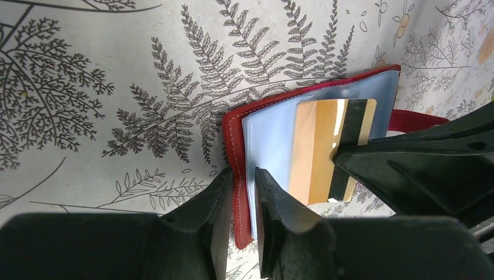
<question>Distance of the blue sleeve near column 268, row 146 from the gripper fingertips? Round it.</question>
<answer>2 cm.</answer>
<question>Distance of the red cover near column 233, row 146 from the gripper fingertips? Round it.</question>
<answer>2 cm.</answer>
